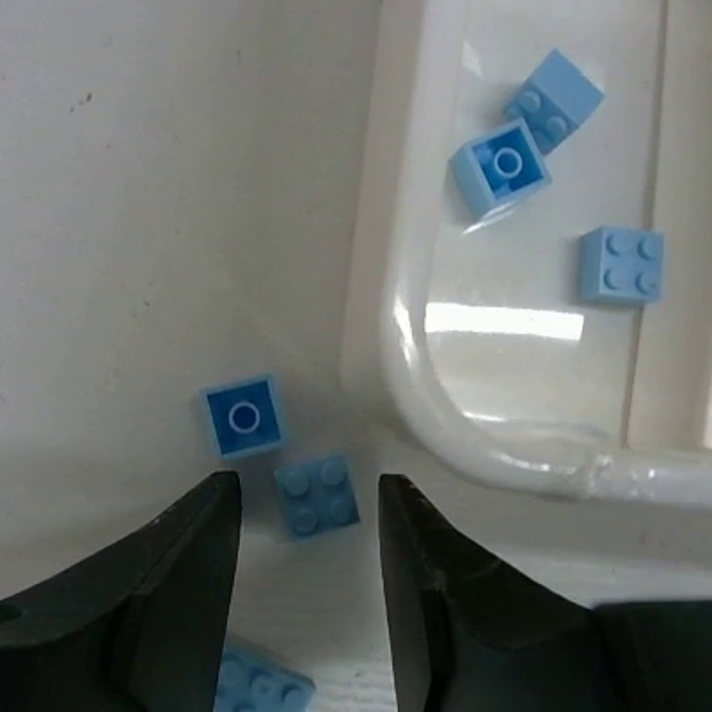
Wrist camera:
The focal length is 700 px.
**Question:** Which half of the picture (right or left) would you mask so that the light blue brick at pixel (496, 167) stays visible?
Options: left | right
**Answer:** left

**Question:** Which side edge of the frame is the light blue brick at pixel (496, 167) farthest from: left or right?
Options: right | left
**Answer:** left

